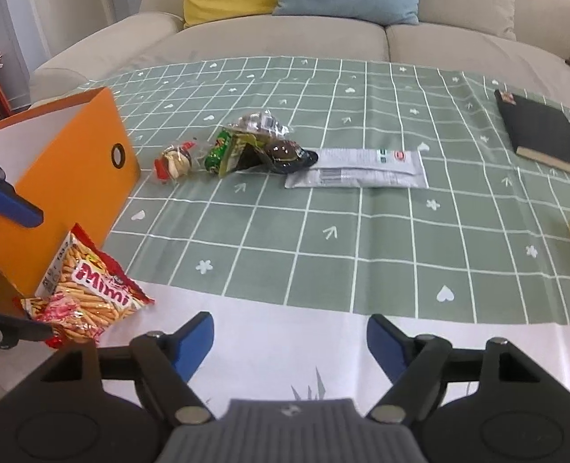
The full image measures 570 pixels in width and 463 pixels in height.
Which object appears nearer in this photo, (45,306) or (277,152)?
(45,306)

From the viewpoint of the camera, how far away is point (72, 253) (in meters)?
0.202

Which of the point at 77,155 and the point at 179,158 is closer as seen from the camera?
the point at 77,155

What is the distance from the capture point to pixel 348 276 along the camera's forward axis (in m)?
0.246

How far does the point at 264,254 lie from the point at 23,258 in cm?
19.0

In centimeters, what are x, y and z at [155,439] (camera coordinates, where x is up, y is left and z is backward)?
(-3.6, 2.3, -4.7)

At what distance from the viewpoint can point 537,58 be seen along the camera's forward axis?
0.624 m

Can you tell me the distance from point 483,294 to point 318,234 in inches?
5.67

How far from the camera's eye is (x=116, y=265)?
22.1 cm

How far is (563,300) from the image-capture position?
0.672 feet

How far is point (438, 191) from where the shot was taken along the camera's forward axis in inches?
11.94

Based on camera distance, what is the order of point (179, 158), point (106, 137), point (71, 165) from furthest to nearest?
point (179, 158) > point (106, 137) > point (71, 165)

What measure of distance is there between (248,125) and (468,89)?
392 mm

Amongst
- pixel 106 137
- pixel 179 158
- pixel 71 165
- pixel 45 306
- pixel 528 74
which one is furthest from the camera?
pixel 528 74

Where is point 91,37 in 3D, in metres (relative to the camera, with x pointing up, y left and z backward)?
(0.666, 0.660, -0.851)

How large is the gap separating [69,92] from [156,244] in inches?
27.42

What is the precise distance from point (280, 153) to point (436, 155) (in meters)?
0.178

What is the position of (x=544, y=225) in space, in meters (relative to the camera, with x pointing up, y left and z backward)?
(0.009, -0.261, -0.262)

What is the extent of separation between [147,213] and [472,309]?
304 millimetres

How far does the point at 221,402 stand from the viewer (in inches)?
7.41

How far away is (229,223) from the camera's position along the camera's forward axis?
0.967 feet

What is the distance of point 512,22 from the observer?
2.423ft

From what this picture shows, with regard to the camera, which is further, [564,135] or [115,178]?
[564,135]
